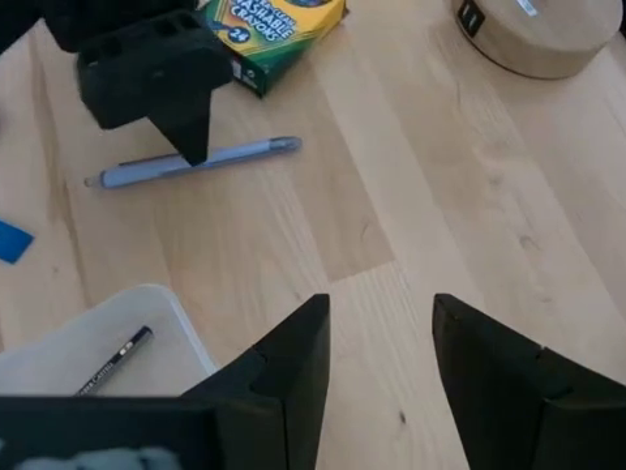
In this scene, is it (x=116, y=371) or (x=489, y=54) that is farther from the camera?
(x=489, y=54)

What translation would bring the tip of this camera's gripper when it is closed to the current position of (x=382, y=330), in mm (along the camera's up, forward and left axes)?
(-41, 156, -27)

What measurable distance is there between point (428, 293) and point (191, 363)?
0.501 ft

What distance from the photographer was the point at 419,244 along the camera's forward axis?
287 millimetres

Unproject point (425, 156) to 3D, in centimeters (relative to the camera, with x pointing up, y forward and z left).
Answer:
(5.9, 31.2, -8.5)

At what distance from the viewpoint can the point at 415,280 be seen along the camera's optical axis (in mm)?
278

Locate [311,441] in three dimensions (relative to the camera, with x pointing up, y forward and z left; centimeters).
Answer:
(-3.8, 7.8, 0.0)

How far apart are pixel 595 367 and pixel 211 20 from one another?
355 mm

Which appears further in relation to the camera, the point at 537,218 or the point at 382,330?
the point at 537,218

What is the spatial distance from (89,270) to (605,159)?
38.6cm

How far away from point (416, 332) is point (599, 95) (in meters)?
0.27

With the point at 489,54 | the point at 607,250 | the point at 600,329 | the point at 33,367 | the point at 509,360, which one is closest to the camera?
the point at 509,360

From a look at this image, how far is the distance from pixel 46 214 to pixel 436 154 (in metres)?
0.27

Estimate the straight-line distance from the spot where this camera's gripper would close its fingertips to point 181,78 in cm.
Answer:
11.4

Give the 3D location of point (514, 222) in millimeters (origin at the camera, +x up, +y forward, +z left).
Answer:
(9, 299, -147)

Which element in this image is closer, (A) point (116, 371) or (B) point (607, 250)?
(A) point (116, 371)

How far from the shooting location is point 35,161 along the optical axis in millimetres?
283

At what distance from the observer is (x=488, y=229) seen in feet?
0.97

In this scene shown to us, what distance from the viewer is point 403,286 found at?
10.85 inches

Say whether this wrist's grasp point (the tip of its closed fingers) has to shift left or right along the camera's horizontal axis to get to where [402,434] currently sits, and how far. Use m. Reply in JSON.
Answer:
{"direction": "right", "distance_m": 0.035}

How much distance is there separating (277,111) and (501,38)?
0.624 ft

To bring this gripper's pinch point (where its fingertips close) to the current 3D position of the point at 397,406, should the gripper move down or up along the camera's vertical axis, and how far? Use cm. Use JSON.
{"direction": "down", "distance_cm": 8.4}

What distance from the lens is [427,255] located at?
28.4cm

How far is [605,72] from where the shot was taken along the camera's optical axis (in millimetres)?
360

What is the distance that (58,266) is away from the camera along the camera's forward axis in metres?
0.26

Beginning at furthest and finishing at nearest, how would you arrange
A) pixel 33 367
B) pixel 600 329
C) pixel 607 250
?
pixel 607 250 → pixel 600 329 → pixel 33 367

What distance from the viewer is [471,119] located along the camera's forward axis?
0.33 meters
